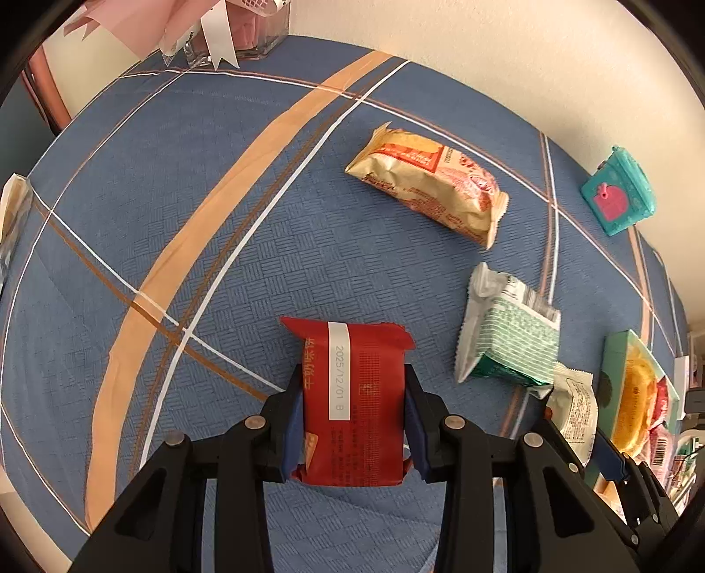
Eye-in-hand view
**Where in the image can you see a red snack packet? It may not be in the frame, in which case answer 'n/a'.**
(x=352, y=405)

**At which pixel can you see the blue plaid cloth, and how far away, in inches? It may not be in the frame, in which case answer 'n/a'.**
(x=198, y=220), 5.5 in

